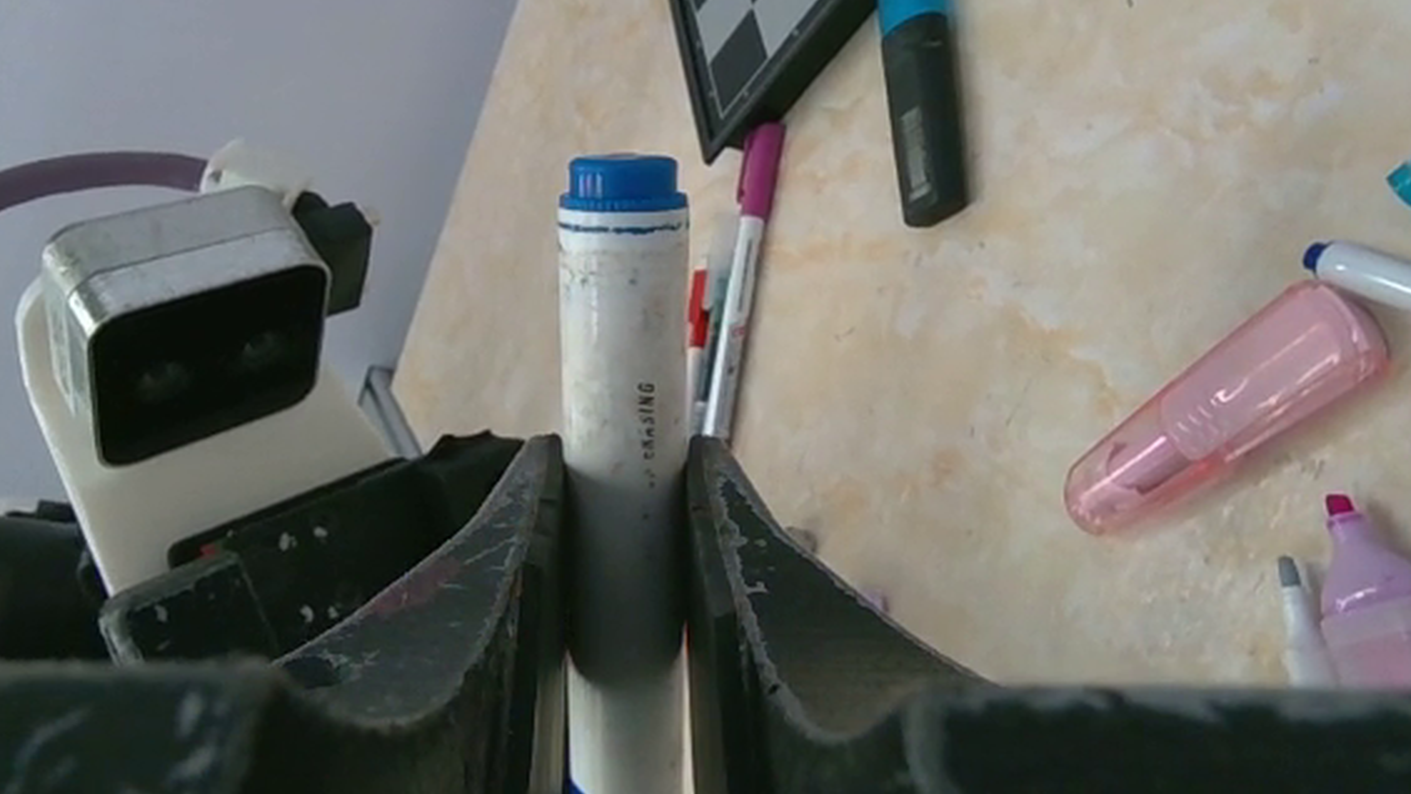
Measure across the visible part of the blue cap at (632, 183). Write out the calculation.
True span ≈ 1.2 cm
Endpoints: (570, 183), (675, 183)
Span in the image = 675 − 570 = 105 px
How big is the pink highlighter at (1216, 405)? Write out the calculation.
True span ≈ 8.5 cm
Endpoints: (1067, 500), (1365, 312)
Span in the image = √((1365 − 1067)² + (500 − 312)²) = 352 px
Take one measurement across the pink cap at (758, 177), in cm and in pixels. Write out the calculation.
True span ≈ 4.0 cm
Endpoints: (753, 214), (767, 123)
Span in the image = √((767 − 753)² + (214 − 123)²) = 92 px
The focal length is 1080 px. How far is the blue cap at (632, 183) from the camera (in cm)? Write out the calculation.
Distance = focal length × true span ÷ span in the image = 1080 × 1.2 ÷ 105 = 12.3 cm
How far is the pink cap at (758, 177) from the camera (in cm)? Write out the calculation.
Distance = focal length × true span ÷ span in the image = 1080 × 4.0 ÷ 92 = 47.0 cm
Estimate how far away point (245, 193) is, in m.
0.195
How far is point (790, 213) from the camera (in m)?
0.446
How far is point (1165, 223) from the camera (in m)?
0.290
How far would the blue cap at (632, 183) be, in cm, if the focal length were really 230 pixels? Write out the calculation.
Distance = focal length × true span ÷ span in the image = 230 × 1.2 ÷ 105 = 2.6 cm
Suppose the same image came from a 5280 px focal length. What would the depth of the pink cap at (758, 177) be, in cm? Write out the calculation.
Distance = focal length × true span ÷ span in the image = 5280 × 4.0 ÷ 92 = 229.6 cm
